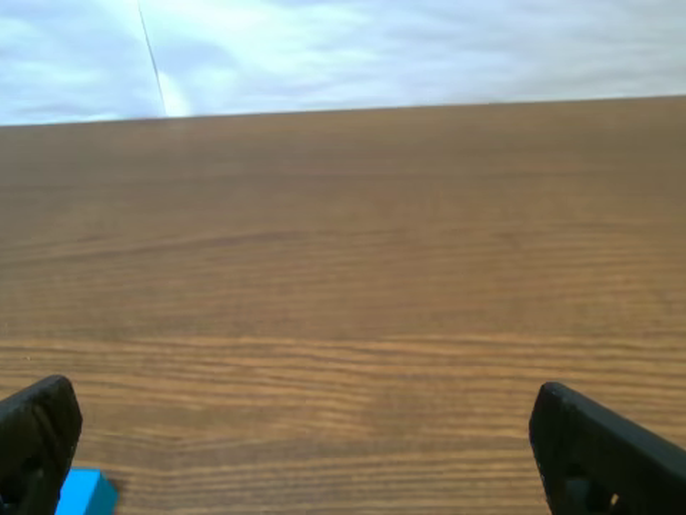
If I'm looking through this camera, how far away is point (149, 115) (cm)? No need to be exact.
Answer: around 62 cm
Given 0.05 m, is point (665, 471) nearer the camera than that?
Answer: no
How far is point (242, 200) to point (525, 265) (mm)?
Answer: around 260 mm
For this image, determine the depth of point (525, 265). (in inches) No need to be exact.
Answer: around 15 in
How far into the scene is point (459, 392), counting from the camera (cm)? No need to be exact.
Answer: around 28 cm
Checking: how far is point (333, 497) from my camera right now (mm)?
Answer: around 234 mm
